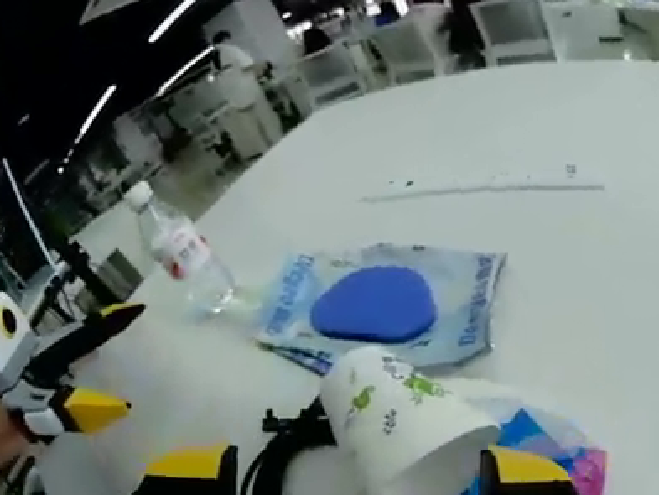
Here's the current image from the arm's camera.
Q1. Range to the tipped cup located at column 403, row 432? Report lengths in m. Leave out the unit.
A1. 0.126

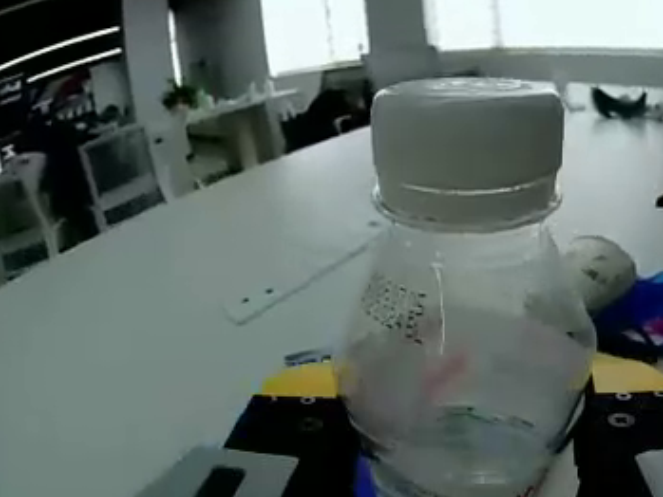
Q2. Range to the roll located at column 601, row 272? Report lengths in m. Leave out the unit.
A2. 0.265

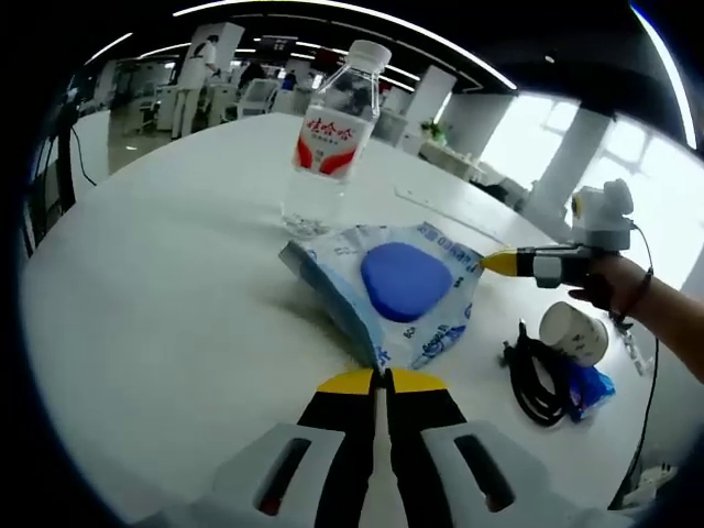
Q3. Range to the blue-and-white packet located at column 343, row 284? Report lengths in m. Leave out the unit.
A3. 0.141

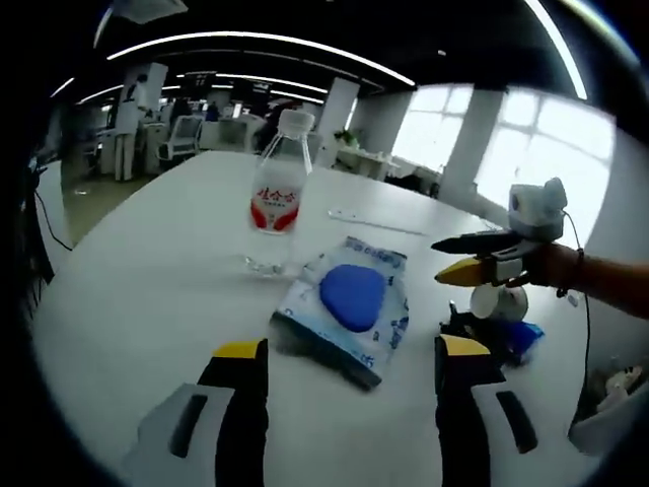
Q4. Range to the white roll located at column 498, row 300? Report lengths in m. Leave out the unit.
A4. 0.223

